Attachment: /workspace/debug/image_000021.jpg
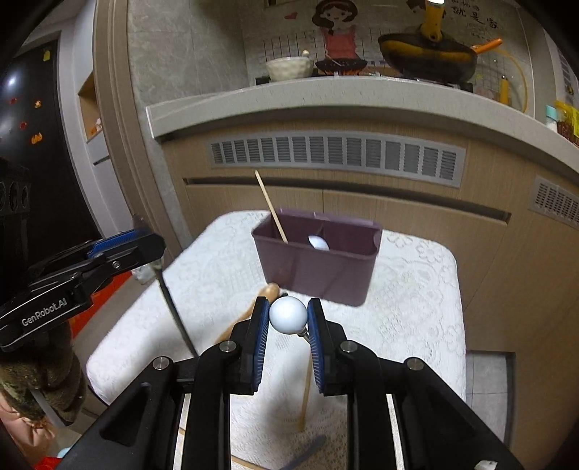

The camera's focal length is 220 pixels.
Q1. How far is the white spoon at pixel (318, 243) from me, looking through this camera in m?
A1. Its depth is about 0.302m.

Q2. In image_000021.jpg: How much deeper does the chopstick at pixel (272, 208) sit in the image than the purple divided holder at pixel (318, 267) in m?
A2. 0.069m farther.

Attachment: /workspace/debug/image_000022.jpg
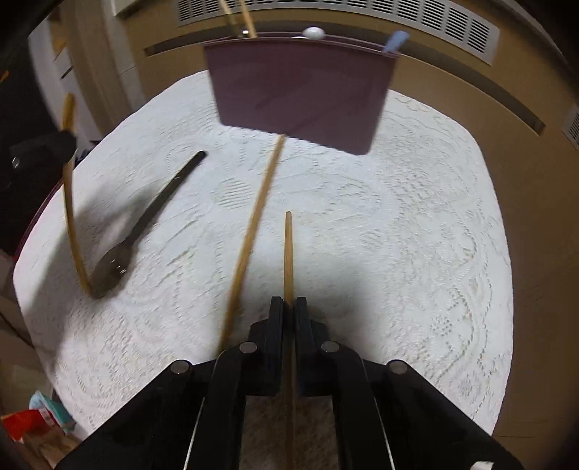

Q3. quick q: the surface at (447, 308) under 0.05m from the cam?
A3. no

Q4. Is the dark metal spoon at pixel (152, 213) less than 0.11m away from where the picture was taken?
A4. no

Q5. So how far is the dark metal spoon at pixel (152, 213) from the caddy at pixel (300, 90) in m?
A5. About 0.165m apart.

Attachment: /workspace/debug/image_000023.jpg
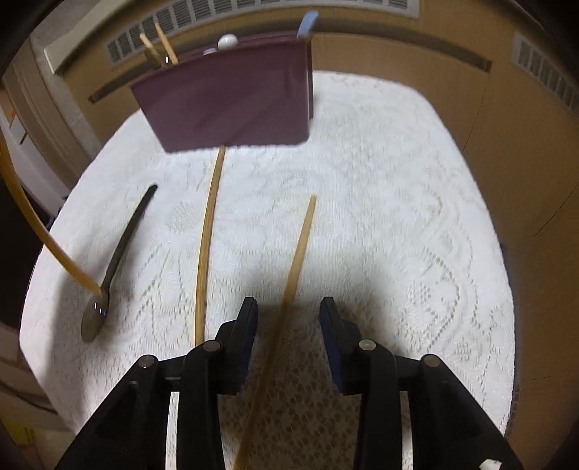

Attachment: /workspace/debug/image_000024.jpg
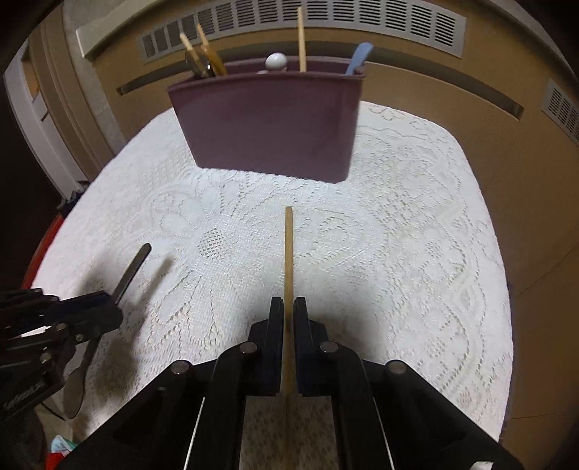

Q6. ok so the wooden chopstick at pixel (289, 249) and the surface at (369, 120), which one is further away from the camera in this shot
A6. The surface at (369, 120), it's more distant.

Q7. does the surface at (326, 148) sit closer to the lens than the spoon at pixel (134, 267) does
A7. no

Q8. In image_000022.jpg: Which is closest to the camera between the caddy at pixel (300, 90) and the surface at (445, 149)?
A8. The caddy at pixel (300, 90) is closest.

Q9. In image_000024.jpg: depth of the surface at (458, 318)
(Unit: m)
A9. The surface at (458, 318) sits about 0.122m away.

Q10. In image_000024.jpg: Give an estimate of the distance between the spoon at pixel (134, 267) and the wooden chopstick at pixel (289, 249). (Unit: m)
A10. I get 0.118m.

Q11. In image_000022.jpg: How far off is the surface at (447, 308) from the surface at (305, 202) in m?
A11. It's about 0.130m.

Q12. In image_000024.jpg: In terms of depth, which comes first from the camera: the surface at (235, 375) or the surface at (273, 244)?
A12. the surface at (235, 375)

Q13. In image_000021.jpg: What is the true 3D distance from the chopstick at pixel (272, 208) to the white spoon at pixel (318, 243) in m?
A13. About 0.122m.

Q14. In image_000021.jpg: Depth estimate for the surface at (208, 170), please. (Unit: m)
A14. Its depth is about 0.564m.

